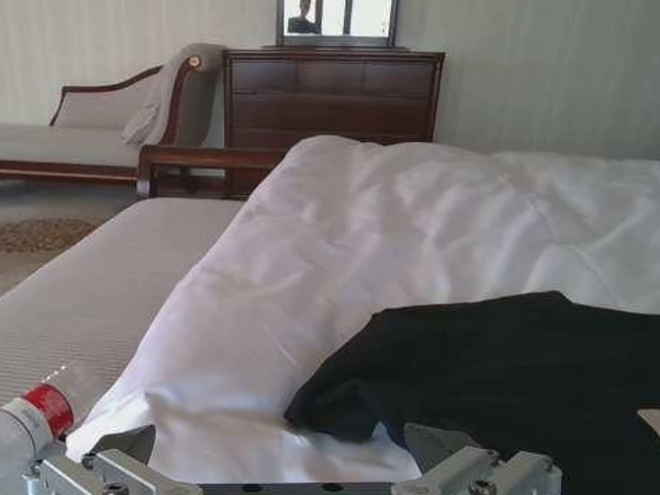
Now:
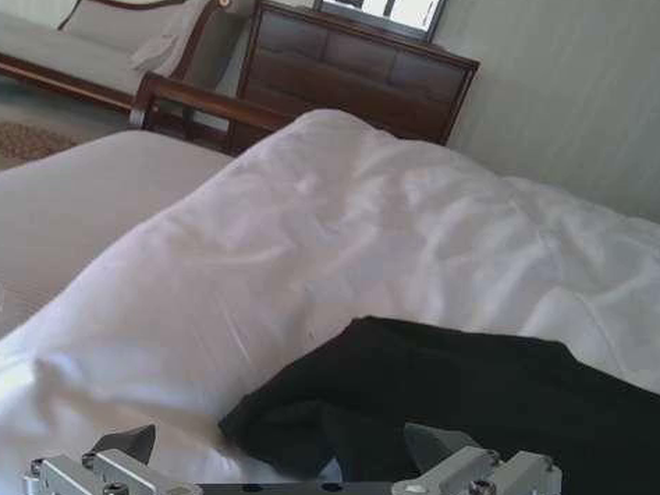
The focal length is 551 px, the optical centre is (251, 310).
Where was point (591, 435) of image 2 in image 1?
[591, 360]
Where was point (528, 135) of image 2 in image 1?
[511, 106]
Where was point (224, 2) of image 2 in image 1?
[195, 62]
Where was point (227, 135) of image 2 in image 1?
[225, 181]
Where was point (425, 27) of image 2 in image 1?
[385, 33]
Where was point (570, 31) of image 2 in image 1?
[523, 0]
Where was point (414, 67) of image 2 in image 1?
[384, 73]
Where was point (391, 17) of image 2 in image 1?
[351, 33]
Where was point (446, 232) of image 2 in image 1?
[442, 221]
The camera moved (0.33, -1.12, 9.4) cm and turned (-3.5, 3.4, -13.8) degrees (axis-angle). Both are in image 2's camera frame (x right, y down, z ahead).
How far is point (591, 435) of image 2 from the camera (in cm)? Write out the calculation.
In image 1: (591, 360)
Lens distortion: small
Without the rotation = (591, 360) rotated by (3.5, -3.4, 13.8) degrees = (529, 398)
Shift in x = 529 − 591 = -62 px
Pixels from centre = 529 − 251 = 278 px
Depth = (focal length × move right − pixels from centre × move ahead) / shift = (551 × 0.33 − 278 × 9.4) / (-62) = (181.83 − 2613.2) / (-62) = -2431.37 / (-62) = 39.2 cm
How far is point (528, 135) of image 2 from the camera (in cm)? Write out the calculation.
In image 1: (511, 106)
Lens distortion: small
Without the rotation = (511, 106) rotated by (3.5, -3.4, 13.8) degrees = (522, 138)
Shift in x = 522 − 528 = -6 px, too small to triangulate
Depth by eye ≈ 319.2 cm
